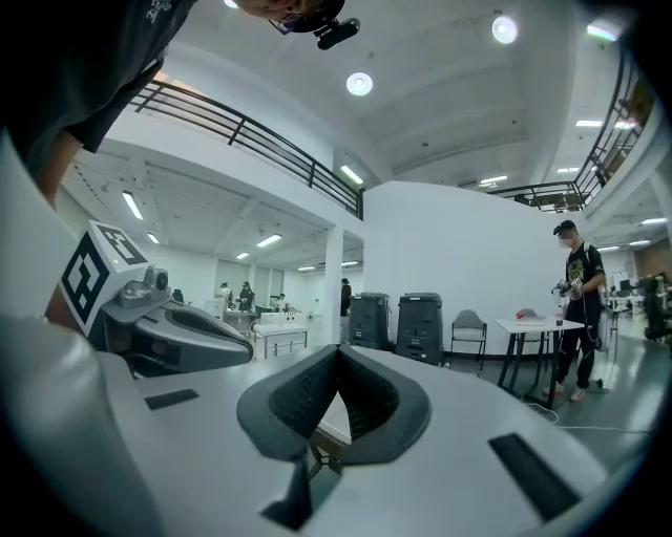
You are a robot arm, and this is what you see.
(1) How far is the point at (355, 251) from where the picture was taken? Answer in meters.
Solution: I'd estimate 5.007 m.
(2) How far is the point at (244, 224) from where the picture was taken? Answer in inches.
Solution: 128.4 in from the camera.
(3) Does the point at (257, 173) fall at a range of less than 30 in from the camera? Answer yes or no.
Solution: no
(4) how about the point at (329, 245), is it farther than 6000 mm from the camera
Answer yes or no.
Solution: no
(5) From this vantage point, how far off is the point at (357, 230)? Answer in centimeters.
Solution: It's 327.9 cm away.
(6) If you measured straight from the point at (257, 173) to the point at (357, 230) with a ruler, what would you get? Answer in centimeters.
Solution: About 213.8 cm.
